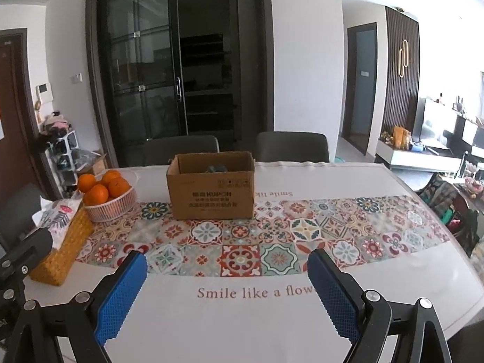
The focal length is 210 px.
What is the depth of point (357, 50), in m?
2.70
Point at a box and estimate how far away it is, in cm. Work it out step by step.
Location: (201, 195)
Endpoints: (168, 186), (254, 185)
Size in the image = √((254 - 168)² + (186 - 185)²) = 86 px
Real size ≈ 23.0 cm
Depth = focal length · real size / size in the image = 210 · 23.0 / 86 = 56.2 cm
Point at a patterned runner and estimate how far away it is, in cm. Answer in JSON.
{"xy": [361, 231], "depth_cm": 53.7}
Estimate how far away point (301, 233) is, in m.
0.56
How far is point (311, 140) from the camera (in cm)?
96.8
